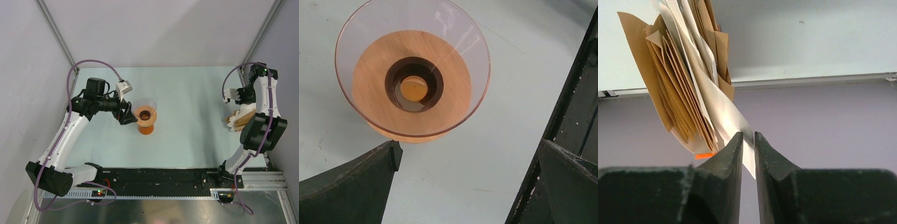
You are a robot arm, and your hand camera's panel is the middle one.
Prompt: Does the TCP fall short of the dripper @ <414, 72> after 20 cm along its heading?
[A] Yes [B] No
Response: [B]

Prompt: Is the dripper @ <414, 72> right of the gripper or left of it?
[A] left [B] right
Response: [A]

